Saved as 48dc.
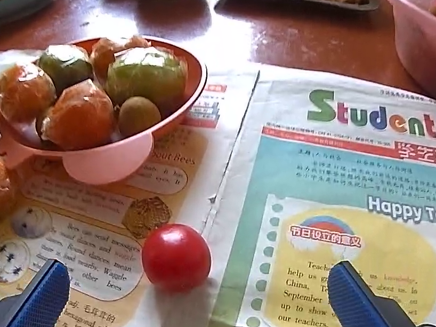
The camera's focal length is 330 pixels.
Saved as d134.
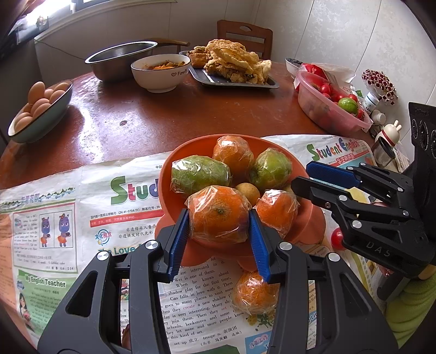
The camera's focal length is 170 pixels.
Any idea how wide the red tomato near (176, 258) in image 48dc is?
2.8 cm
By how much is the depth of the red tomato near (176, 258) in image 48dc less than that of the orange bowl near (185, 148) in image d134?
4.6 cm
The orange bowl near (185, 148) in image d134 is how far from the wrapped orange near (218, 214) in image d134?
9.0 cm
